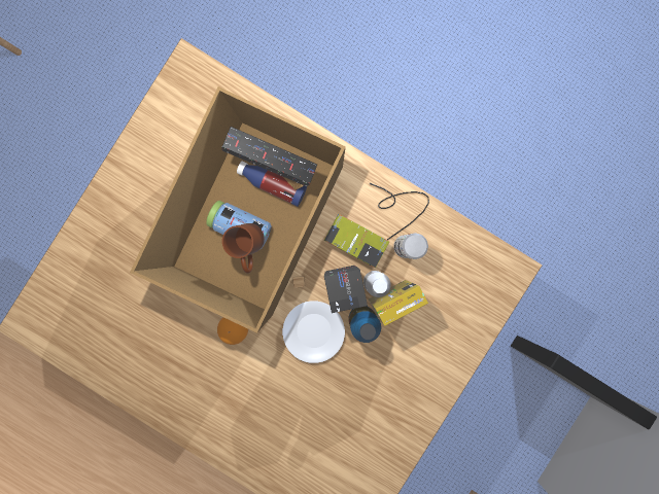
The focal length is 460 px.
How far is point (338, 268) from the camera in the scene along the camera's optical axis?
1061 millimetres

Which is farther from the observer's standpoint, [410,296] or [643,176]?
[643,176]

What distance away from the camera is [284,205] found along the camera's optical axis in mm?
1059

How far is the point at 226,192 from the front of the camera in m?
1.059

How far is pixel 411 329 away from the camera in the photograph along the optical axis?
1.060 m

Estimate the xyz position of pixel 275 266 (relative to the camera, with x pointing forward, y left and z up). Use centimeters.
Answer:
(105.8, 12.5, -4.4)

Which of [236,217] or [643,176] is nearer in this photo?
[236,217]

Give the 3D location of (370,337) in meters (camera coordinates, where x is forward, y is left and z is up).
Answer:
(0.892, -0.079, -0.176)

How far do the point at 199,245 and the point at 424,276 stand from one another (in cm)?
52.7

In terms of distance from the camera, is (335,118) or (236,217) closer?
(236,217)

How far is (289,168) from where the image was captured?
925 mm

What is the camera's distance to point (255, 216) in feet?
3.338

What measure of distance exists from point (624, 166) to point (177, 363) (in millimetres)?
1900

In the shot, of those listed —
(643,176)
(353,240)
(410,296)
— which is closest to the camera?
(410,296)

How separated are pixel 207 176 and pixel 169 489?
641mm

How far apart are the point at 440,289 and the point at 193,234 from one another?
1.925 ft

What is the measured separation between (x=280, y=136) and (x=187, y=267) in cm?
36.8

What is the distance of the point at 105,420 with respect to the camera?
3.241ft

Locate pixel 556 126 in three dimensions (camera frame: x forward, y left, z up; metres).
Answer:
(1.915, -0.950, 0.506)

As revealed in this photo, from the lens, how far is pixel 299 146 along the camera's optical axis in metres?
1.021

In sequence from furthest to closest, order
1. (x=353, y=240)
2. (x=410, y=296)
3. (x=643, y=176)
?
(x=643, y=176) → (x=353, y=240) → (x=410, y=296)

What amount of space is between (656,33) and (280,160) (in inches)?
75.25

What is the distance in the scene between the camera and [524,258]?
3.477 ft
